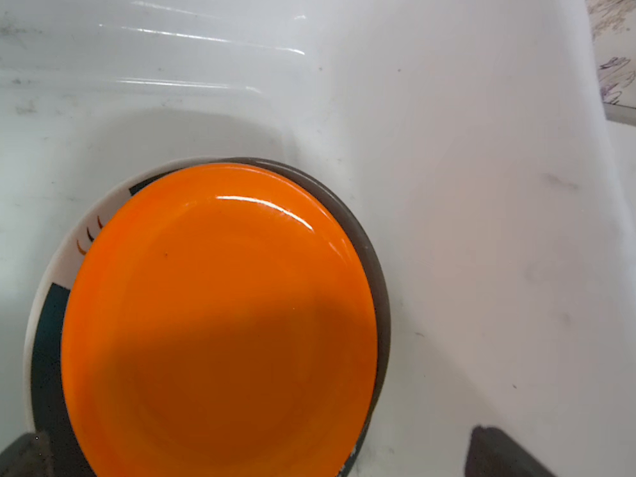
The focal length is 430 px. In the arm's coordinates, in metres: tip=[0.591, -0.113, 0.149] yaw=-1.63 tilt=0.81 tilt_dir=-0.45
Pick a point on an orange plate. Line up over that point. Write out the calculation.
Orange plate: pixel (218, 350)
Going straight down, the gripper lands at: (175, 395)
Offset right in the image ~ 0.019 m
Offset up in the image ~ 0.017 m
Image right, in the arm's axes = (cos(yaw), sin(yaw)) = (cos(-1.63), sin(-1.63)) = (-0.059, -0.998)
Image up, in the arm's axes = (-sin(yaw), cos(yaw)) = (0.998, -0.059)
Move = offset right * image right + offset up * image up = 0.019 * (-0.059, -0.998) + 0.017 * (0.998, -0.059) = (0.016, -0.020) m
New position = tip + move = (0.591, -0.113) + (0.016, -0.020) = (0.607, -0.133) m
Distance to move = sqrt(0.016**2 + (-0.020)**2) = 0.026 m
Lined up before moving (within 0.02 m)? 0.026 >= 0.02, so no
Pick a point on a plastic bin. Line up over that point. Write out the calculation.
Plastic bin: pixel (455, 95)
Going straight down, the gripper lands at: (175, 395)
Offset right in the image ~ 0.112 m
Offset up in the image ~ 0.125 m
Image right, in the arm's axes = (cos(yaw), sin(yaw)) = (cos(-1.63), sin(-1.63)) = (-0.059, -0.998)
Image up, in the arm's axes = (-sin(yaw), cos(yaw)) = (0.998, -0.059)
Move = offset right * image right + offset up * image up = 0.112 * (-0.059, -0.998) + 0.125 * (0.998, -0.059) = (0.118, -0.119) m
New position = tip + move = (0.591, -0.113) + (0.118, -0.119) = (0.709, -0.232) m
Distance to move = sqrt(0.118**2 + (-0.119)**2) = 0.168 m
Lined up before moving (within 0.02 m)? 0.168 >= 0.02, so no
